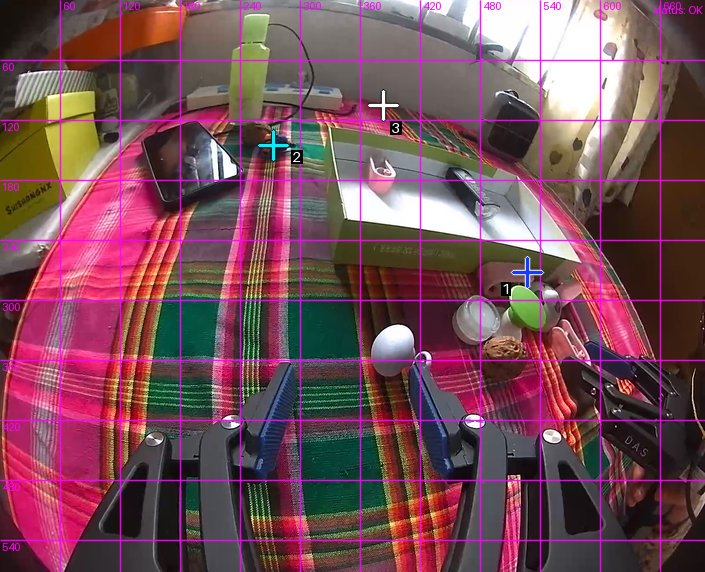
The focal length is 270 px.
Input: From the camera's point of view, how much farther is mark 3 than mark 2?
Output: 0.226 m
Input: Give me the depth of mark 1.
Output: 0.179 m
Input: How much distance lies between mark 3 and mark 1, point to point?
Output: 0.452 m
